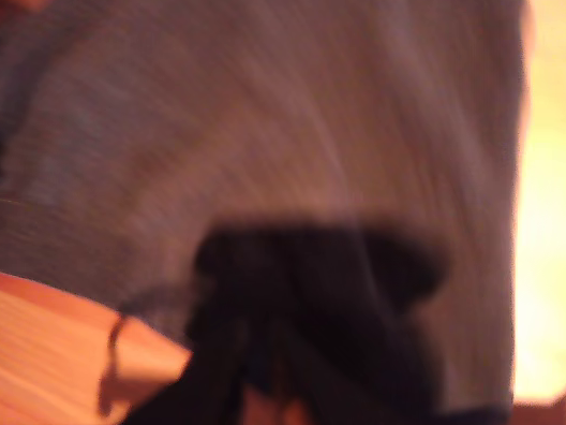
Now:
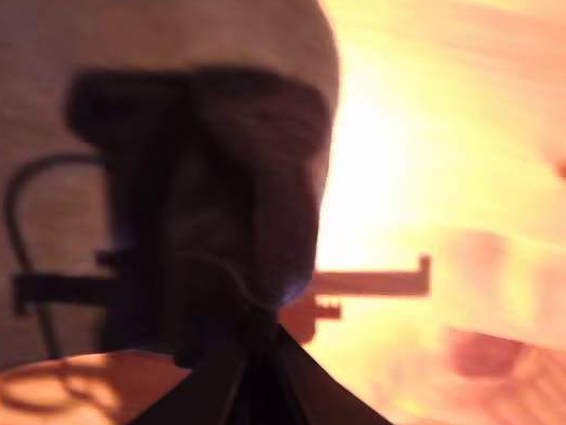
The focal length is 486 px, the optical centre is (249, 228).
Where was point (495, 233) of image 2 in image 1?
out of view
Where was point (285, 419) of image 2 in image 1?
on the gripper
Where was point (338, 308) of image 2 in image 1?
out of view
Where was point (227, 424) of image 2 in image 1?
on the gripper
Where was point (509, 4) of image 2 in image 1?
out of view
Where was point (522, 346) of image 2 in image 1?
out of view
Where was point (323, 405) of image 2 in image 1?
on the gripper
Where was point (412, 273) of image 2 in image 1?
out of view
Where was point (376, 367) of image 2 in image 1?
out of view
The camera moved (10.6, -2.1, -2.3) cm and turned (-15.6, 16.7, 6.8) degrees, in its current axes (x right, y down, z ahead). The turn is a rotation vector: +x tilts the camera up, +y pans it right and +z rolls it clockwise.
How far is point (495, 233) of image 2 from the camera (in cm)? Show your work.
In image 1: out of view, so can't triangulate
Depth ≈ 22.9 cm
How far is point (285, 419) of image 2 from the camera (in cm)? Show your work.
In image 1: it moves with the camera, so can't triangulate
Depth ≈ 9.5 cm
